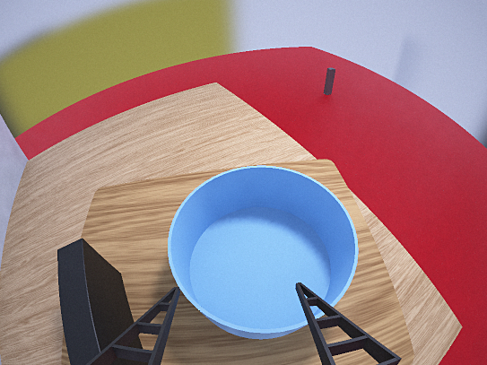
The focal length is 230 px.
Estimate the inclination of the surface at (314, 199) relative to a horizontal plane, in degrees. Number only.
89
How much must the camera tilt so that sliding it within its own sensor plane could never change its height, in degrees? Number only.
44
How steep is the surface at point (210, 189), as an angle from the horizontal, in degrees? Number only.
89
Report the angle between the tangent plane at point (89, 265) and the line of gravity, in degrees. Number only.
0
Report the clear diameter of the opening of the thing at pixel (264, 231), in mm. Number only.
200
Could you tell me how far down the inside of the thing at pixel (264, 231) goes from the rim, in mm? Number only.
83
